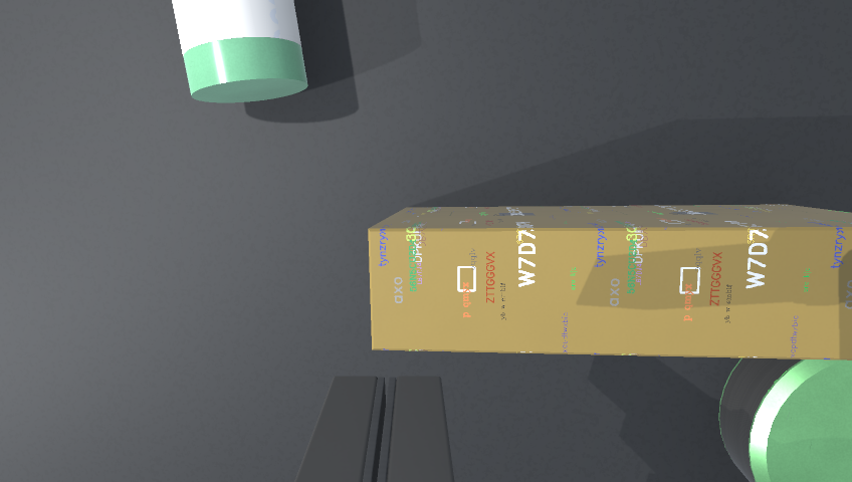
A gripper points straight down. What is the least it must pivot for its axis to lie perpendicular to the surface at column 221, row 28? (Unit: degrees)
6 degrees.
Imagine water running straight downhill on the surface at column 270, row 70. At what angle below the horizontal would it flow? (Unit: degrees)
44 degrees.
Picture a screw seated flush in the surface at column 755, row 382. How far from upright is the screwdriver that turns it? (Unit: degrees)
90 degrees.
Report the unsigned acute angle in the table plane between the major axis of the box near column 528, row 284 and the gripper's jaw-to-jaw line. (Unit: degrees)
1 degree.
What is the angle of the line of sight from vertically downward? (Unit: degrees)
10 degrees.
